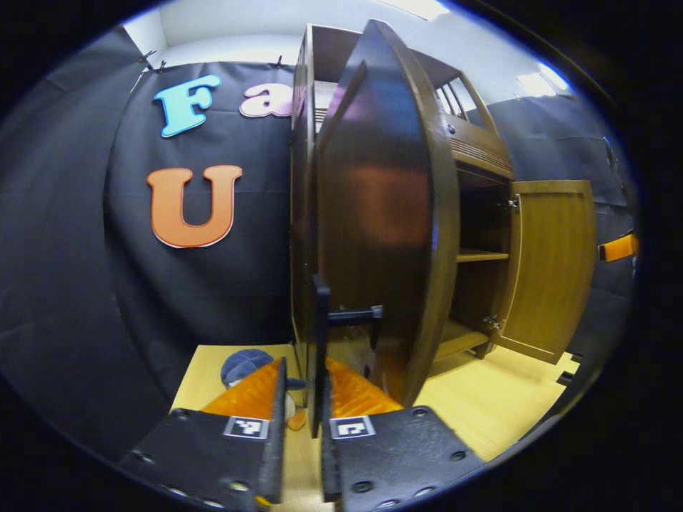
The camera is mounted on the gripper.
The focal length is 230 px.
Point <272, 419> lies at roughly 63 mm from the camera.
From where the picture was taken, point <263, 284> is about 705 mm away.
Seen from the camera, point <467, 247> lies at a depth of 670 mm.
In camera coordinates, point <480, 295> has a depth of 604 mm.
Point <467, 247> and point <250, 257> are 705 mm apart.
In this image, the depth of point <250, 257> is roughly 679 mm.
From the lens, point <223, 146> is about 605 mm away.
